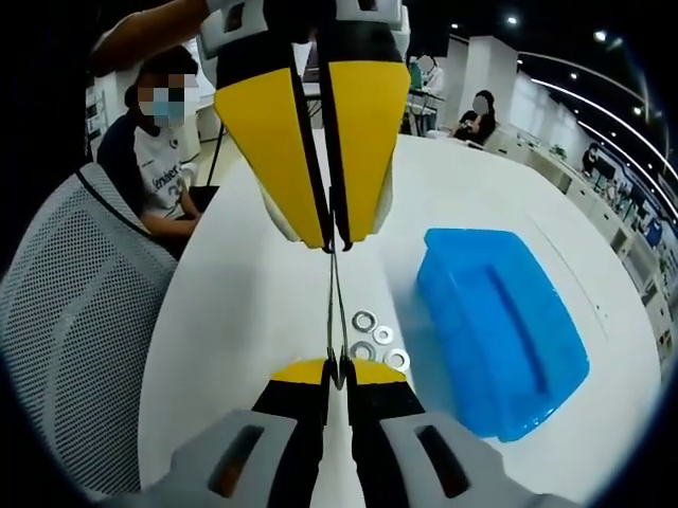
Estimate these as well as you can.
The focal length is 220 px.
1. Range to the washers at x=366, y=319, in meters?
Maybe 0.172 m.
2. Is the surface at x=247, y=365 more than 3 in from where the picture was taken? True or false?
true
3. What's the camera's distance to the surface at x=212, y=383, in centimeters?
That's 12.2 cm.
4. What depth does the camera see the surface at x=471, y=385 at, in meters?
Estimated at 0.107 m.
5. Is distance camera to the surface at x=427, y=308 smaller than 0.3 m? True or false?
true
